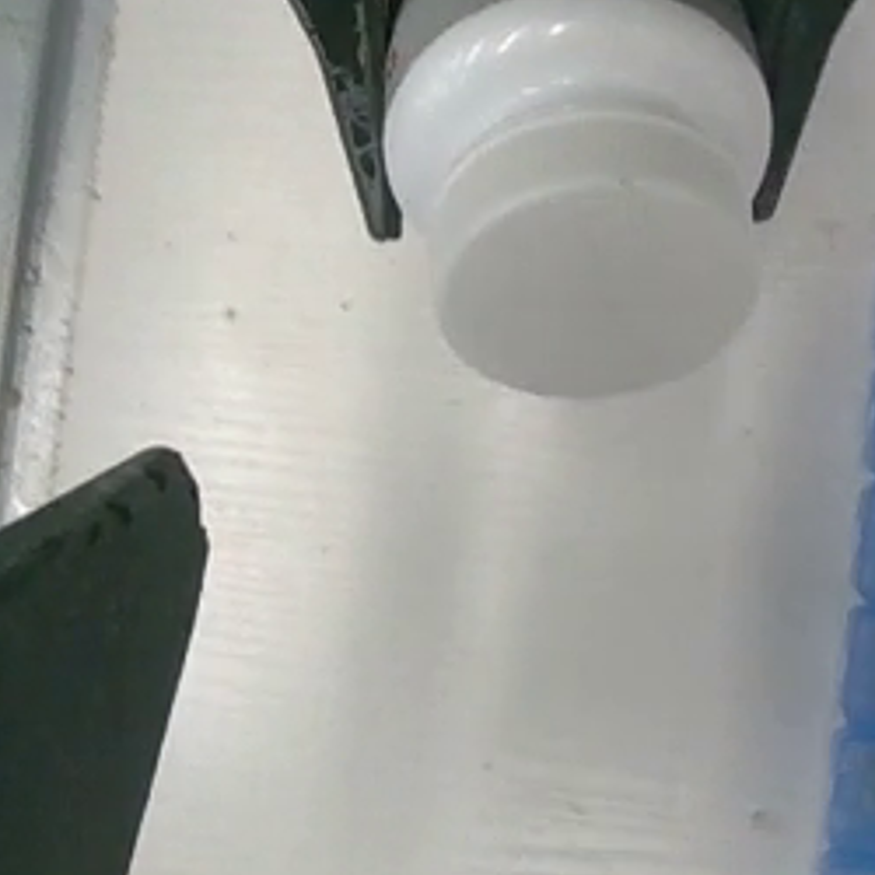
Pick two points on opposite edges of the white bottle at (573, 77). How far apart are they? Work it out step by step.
True span ≈ 4.5 cm
Endpoints: (390, 77), (757, 77)
Apparent span = 757 − 390 = 367 px
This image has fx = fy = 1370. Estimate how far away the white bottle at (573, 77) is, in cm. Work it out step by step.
Depth = focal length × true span / apparent span = 1370 × 4.5 / 367 = 16.8 cm
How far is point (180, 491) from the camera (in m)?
0.142
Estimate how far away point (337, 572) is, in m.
0.337
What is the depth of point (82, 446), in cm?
34.3
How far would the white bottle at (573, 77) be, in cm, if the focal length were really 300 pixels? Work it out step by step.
Depth = focal length × true span / apparent span = 300 × 4.5 / 367 = 3.7 cm
